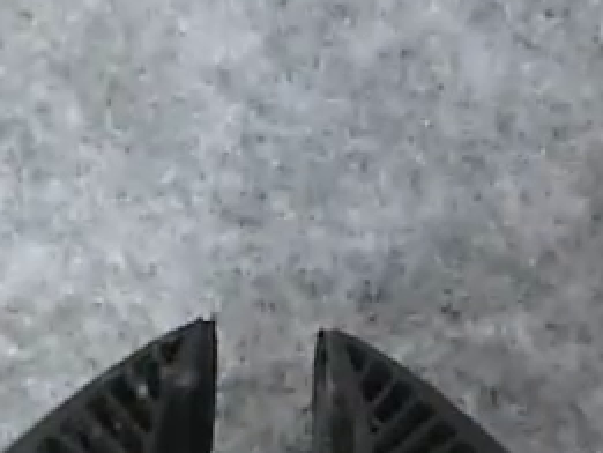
**Can you tell how far pixel (125,84) is from the camera? (Unit: cm)**
13.9

**i need the depth for pixel (158,414)
(Unit: cm)**
11.0

**Find the depth of pixel (250,296). (Unit: cm)**
13.9

**Checking: how far is pixel (271,167) from my camera right now? (Unit: cm)**
14.0

**Find the depth of pixel (410,223). (Unit: cm)**
14.0

